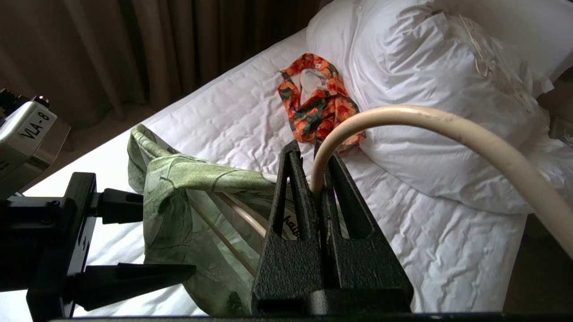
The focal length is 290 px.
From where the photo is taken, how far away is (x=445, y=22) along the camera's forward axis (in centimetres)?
88.1

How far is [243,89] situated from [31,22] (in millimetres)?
1073

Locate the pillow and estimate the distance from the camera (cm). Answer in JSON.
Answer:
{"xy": [429, 89], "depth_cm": 84.9}

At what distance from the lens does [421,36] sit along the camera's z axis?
34.08 inches

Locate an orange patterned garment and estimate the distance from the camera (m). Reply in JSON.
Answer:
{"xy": [319, 103], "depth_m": 0.966}

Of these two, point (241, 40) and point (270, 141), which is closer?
point (270, 141)

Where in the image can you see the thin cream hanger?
(429,123)

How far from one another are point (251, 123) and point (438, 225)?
686 mm

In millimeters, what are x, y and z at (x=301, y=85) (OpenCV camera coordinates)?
(51, -290, 1096)

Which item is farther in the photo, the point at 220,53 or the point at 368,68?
the point at 220,53

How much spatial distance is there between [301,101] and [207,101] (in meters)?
0.336

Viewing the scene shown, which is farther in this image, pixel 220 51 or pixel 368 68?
pixel 220 51

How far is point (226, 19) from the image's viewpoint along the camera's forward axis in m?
1.784

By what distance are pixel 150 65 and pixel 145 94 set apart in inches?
11.19

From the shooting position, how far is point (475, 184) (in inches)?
34.83

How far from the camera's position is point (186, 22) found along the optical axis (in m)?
1.561

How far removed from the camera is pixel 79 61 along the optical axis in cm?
153.4

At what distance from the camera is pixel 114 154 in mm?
829

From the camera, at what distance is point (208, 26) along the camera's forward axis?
5.379 feet

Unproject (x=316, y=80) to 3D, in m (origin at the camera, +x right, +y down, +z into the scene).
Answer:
(0.106, -0.295, 1.052)
